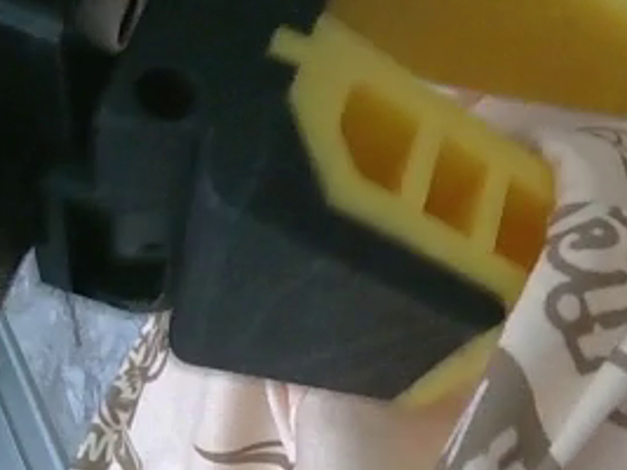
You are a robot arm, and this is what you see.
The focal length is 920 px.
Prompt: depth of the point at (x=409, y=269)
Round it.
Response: 10 cm

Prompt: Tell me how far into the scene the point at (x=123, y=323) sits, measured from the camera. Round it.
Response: 31 cm

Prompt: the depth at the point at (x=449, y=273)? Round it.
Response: 10 cm

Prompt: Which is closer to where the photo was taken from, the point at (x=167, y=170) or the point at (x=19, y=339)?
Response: The point at (x=167, y=170)

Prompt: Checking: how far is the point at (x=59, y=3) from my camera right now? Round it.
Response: 9 cm

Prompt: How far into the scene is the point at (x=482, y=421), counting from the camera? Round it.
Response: 9 cm

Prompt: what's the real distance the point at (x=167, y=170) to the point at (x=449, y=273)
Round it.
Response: 3 cm

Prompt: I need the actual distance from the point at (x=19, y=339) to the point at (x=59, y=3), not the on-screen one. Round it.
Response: 29 cm

